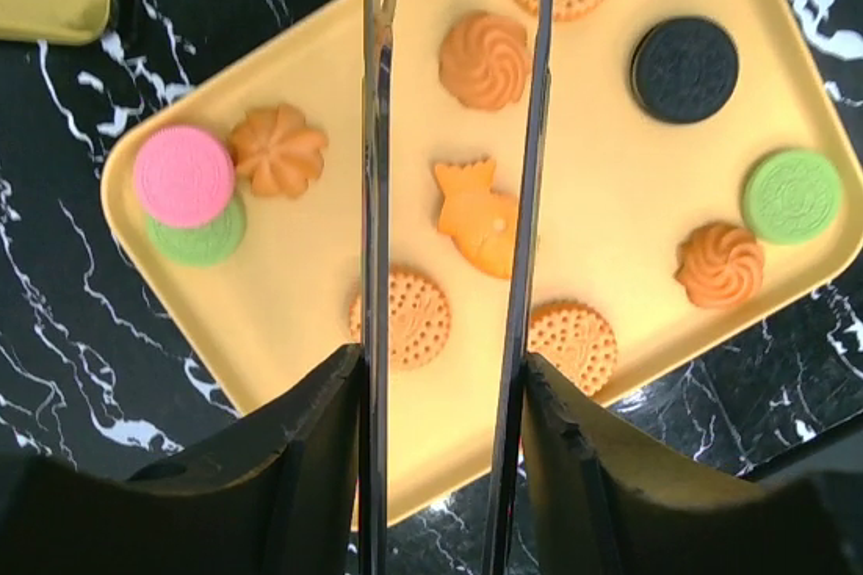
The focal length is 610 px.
Q: Drag the black round cookie at [685, 68] horizontally toward the nearest side edge of the frame. Which of its sides is at the front, left or right?
A: right
Q: Explaining to a person looking back at the camera: is the orange fish-shaped cookie at [478, 216] on their right or left relative to the black round cookie at [685, 68]?
A: right
Q: Suppose the image were accidentally flipped left-to-right. On which side of centre would the yellow tray at [631, 180] then be, left or right?
A: left
Q: If I put my fingers on the left side of the orange fish-shaped cookie at [478, 216], from the camera's view, are they between the orange fish-shaped cookie at [478, 216] and the pink disc at [184, 169]?
A: yes
